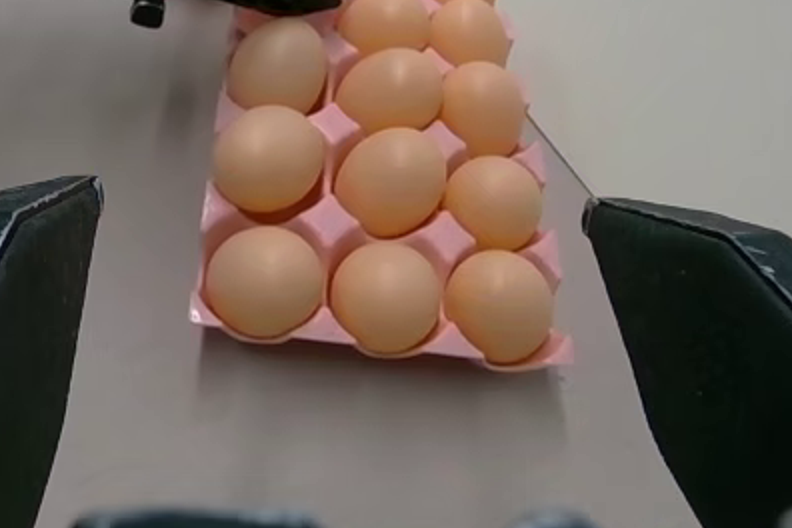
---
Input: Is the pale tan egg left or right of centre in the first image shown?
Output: Left
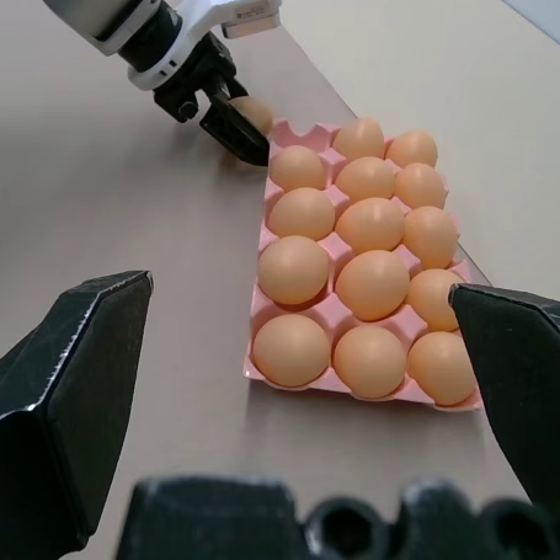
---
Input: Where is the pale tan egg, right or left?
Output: Right
